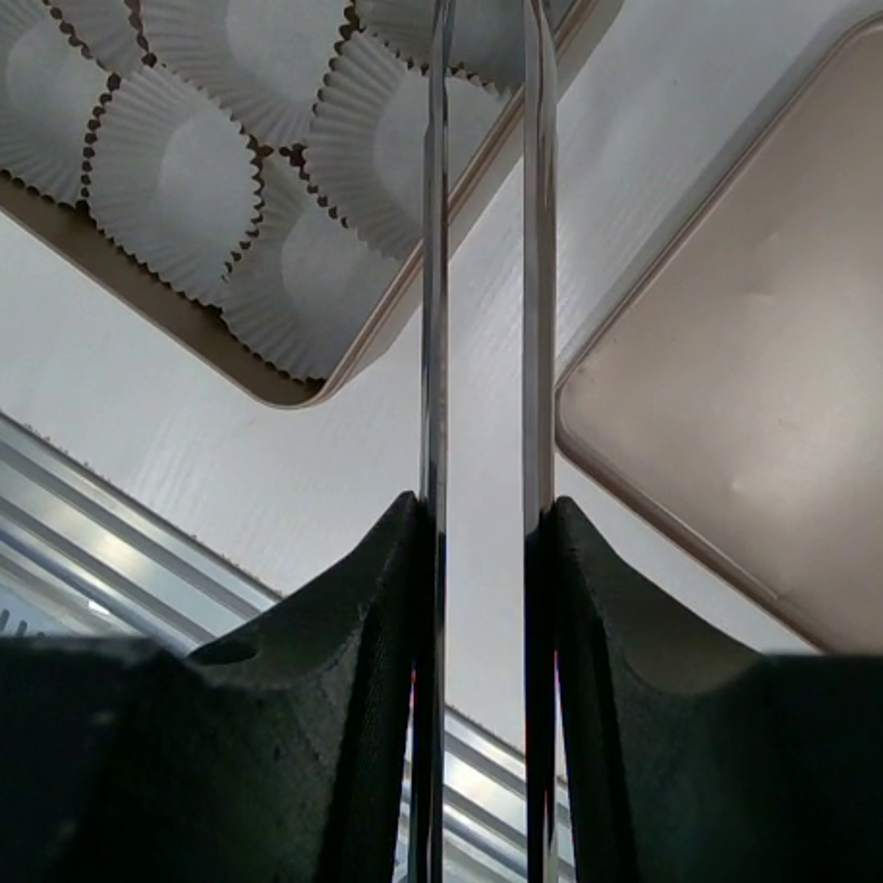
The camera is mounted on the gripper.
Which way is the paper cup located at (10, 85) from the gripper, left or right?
left

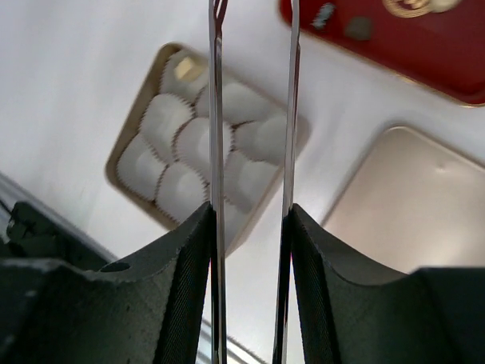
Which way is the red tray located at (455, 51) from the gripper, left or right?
right

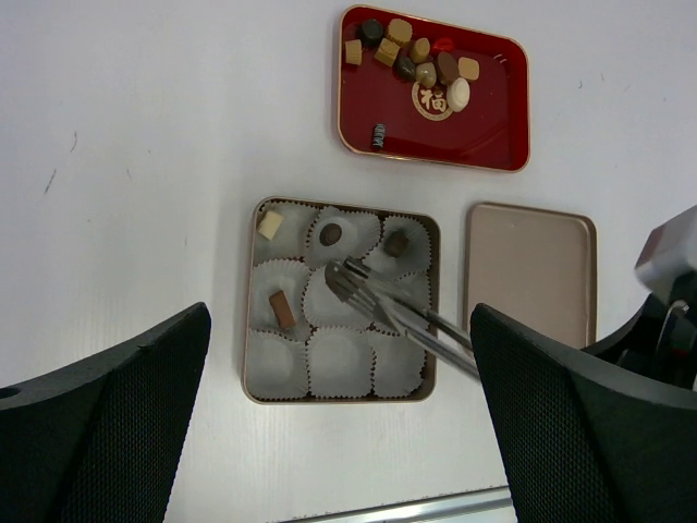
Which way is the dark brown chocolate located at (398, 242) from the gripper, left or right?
right

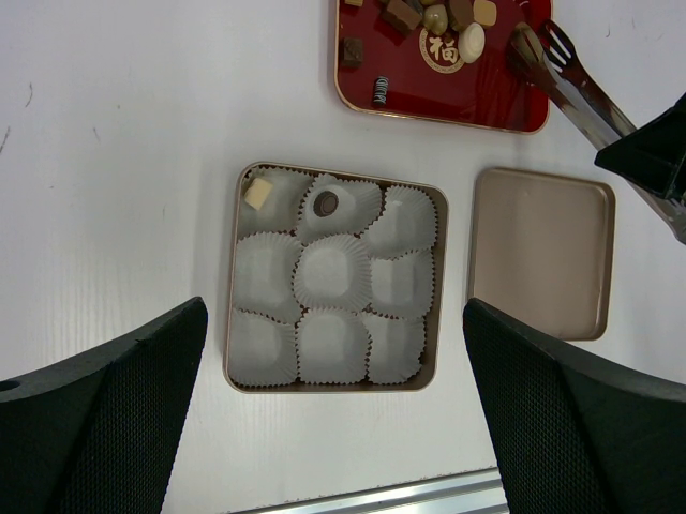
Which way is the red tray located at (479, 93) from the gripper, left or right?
right

